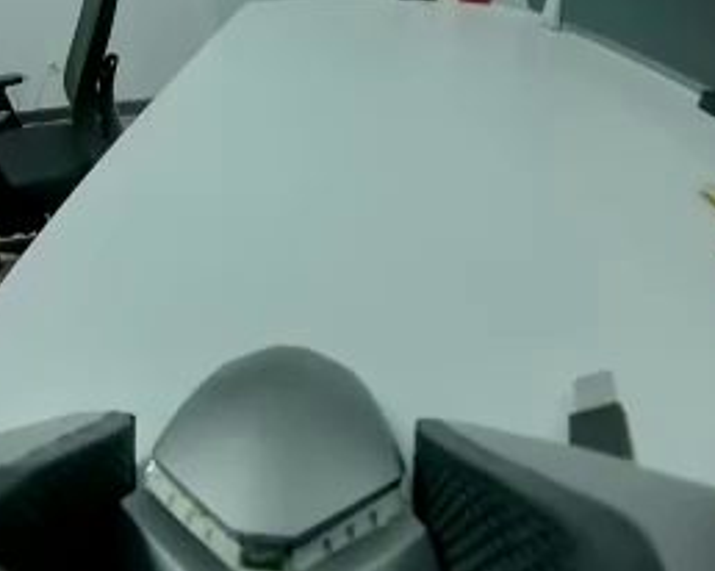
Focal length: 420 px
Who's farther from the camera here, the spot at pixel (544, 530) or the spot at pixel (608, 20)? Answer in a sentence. My answer is the spot at pixel (608, 20).
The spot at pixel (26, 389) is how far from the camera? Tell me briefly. 11.7cm from the camera.
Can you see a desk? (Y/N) Y
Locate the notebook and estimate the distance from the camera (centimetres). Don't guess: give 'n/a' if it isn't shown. n/a
